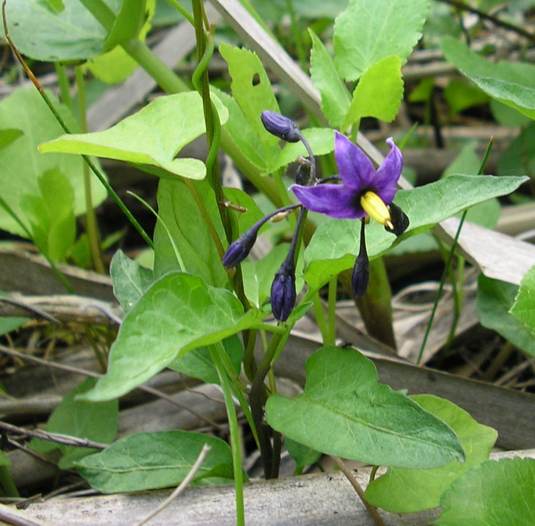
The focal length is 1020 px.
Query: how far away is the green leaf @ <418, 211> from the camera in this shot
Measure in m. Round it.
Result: 0.19
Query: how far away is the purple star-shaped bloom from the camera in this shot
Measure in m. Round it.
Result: 0.17
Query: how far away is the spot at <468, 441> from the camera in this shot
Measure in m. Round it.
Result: 0.20
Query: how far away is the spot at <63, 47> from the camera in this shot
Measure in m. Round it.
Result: 0.24
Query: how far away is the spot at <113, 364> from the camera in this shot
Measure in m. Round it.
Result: 0.16
